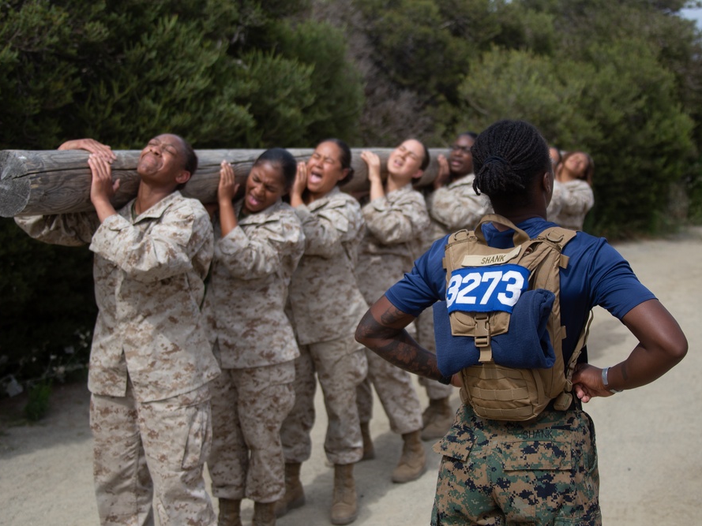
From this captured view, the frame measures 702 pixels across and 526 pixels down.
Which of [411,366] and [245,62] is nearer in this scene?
[411,366]

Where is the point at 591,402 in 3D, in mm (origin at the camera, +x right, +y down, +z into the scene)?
(2128, 1236, 7053)

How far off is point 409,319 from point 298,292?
7.74 ft

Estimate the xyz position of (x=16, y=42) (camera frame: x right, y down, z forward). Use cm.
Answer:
(-258, -170, 605)

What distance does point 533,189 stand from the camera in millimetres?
2578

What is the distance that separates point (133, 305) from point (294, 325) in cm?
153

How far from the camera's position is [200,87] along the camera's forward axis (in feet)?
23.6

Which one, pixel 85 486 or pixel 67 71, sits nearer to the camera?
pixel 85 486

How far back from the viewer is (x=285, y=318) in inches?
181

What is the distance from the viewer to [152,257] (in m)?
3.53

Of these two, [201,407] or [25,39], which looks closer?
[201,407]

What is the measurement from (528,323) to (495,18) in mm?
16859

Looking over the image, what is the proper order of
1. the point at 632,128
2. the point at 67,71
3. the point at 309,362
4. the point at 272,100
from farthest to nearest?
the point at 632,128 → the point at 272,100 → the point at 67,71 → the point at 309,362

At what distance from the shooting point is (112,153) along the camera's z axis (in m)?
3.98

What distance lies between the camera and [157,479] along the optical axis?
3.79 metres

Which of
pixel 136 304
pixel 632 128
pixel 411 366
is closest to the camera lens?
pixel 411 366

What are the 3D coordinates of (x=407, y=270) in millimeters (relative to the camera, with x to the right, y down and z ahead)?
(433, 61, 6132)

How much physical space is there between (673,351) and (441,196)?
4555mm

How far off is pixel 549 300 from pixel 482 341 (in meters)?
0.24

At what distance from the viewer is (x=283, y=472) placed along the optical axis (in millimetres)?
4610

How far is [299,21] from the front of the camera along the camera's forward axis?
10534mm

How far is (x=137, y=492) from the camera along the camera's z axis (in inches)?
157

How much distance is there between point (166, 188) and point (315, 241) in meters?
1.13
